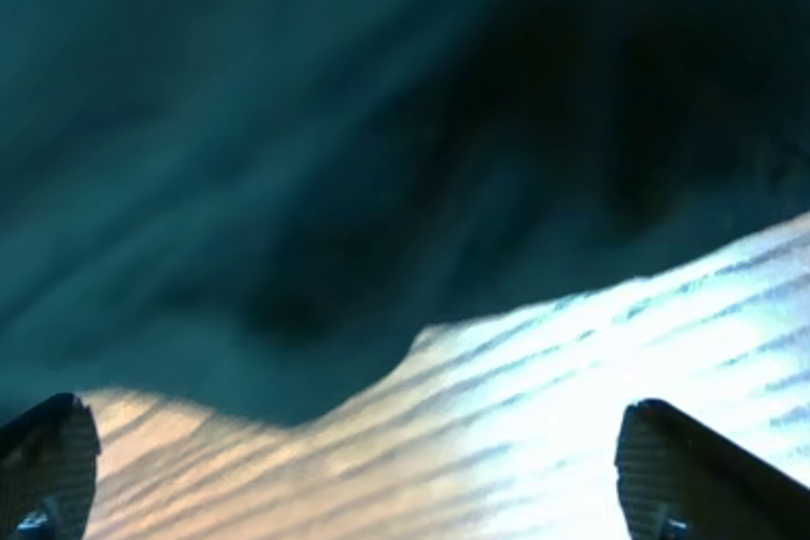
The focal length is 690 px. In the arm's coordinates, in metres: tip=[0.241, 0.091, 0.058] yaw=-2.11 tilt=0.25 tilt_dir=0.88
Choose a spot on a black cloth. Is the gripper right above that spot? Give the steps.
Black cloth: at (194, 92)
Where the gripper would land: (432, 223)
Gap right in the picture ≈ -0.058 m
Gap up in the picture ≈ 0.026 m
Picture right, in the arm's axes = (cos(yaw), sin(yaw)) = (cos(-2.11), sin(-2.11)) = (-0.513, -0.858)
Picture up, in the arm's axes = (-sin(yaw), cos(yaw)) = (0.858, -0.513)
Move = gap right × picture right + gap up × picture up = -0.058 × (-0.513, -0.858) + 0.026 × (0.858, -0.513) = (0.052, 0.036) m
Goal = tip + move = (0.241, 0.091) + (0.052, 0.036) = (0.293, 0.127) m
Distance to move = √(0.052² + 0.036²) = 0.063 m
Lined up (within 0.02 m)? 0.063 ≥ 0.02, so no
